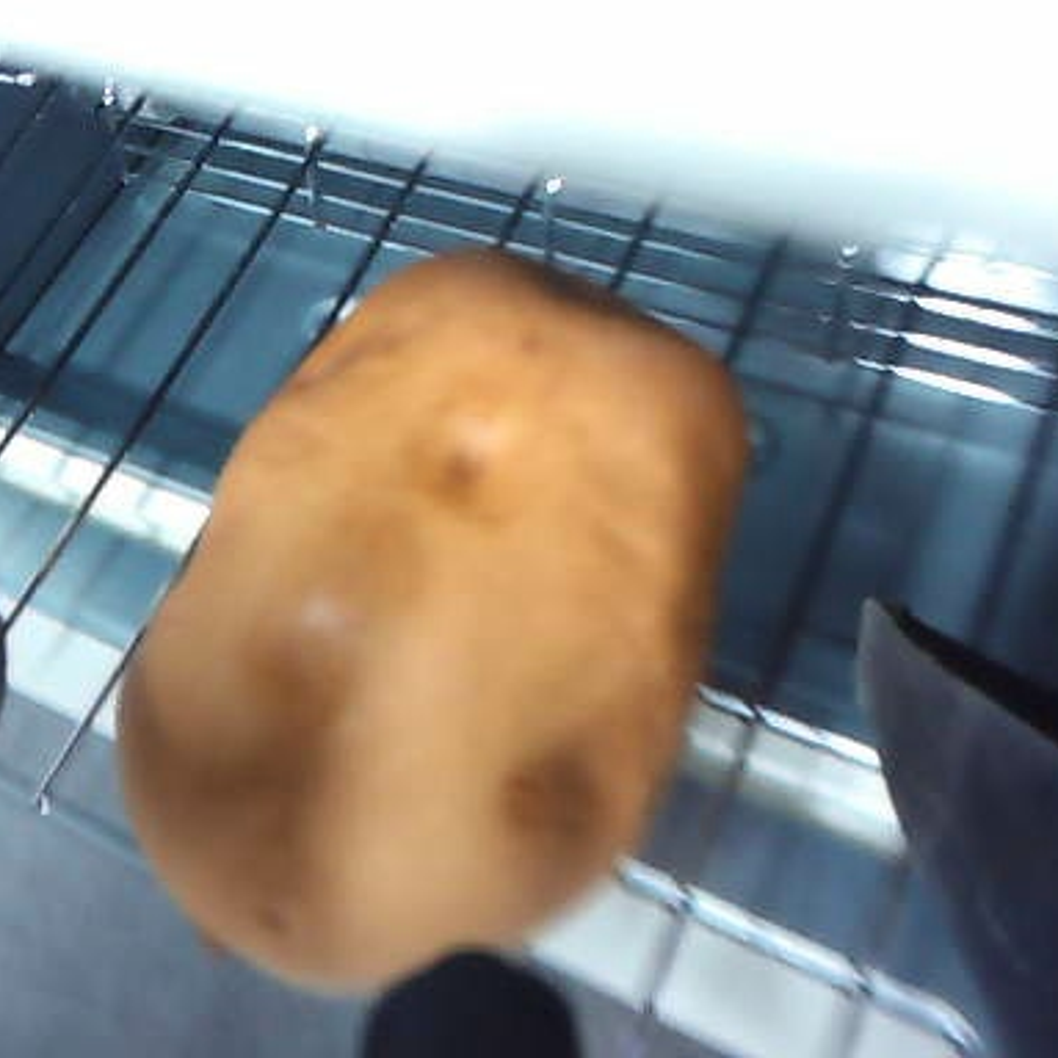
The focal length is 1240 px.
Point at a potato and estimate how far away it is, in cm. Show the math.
Location: (435, 617)
Edge pixels: (277, 975), (604, 295)
Size in pixels = sqrt((604 - 277)**2 + (975 - 295)**2) = 755 px
Physical size ~ 7.7 cm
Depth = focal length * physical size / size in pixels = 1240 * 7.7 / 755 = 12.6 cm
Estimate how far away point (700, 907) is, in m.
0.226
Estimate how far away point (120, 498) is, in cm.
25.5
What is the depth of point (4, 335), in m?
0.303
